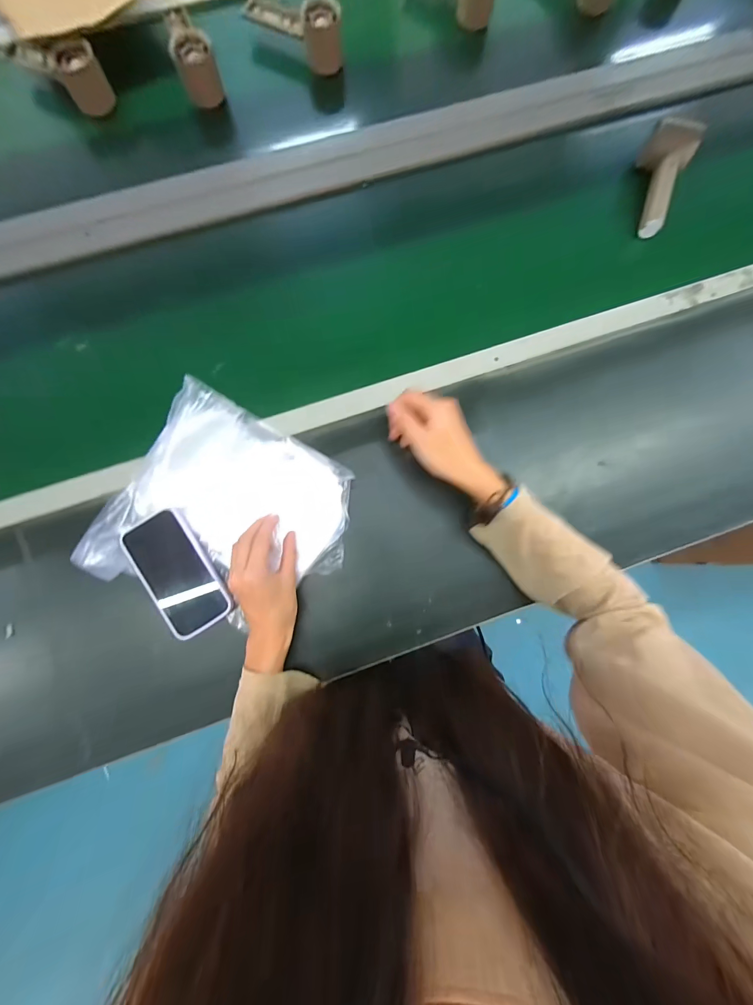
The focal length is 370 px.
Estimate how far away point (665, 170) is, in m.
0.50
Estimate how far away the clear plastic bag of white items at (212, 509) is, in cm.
46.3
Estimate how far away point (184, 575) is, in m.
0.43
